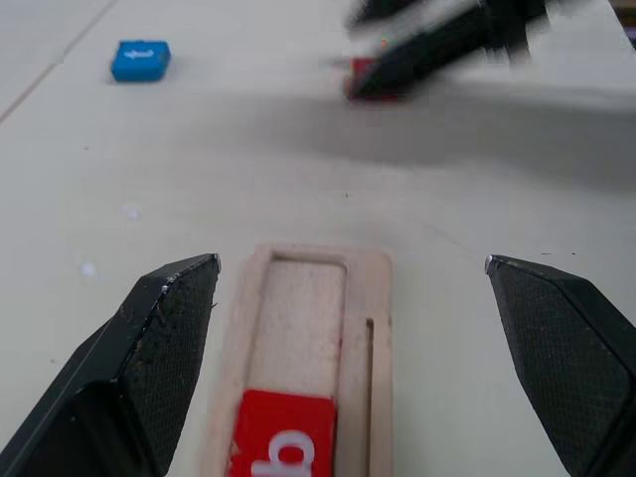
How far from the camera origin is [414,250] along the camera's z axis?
0.570 ft

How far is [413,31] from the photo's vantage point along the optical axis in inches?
7.89

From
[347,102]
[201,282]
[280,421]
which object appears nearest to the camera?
[201,282]

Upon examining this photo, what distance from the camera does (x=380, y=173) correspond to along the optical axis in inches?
7.91

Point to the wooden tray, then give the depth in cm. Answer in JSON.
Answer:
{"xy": [363, 297], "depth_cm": 15.7}

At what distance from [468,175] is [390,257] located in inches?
2.72

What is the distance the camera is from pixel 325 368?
14.3cm

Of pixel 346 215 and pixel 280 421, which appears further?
pixel 346 215

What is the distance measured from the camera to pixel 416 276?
166 mm

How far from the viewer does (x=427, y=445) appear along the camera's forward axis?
12.9cm

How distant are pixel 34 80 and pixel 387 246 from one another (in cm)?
24.4

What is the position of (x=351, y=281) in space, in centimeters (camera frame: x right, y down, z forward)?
(1.4, 1.7, 16.1)

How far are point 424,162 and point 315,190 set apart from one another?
0.06 m

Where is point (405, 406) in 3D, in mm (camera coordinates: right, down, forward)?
(31, 59, 137)

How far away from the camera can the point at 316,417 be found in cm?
12.7

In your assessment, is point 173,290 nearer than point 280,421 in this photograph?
Yes

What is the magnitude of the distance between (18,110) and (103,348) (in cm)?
24.2

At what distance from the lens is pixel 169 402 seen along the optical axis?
0.07 metres
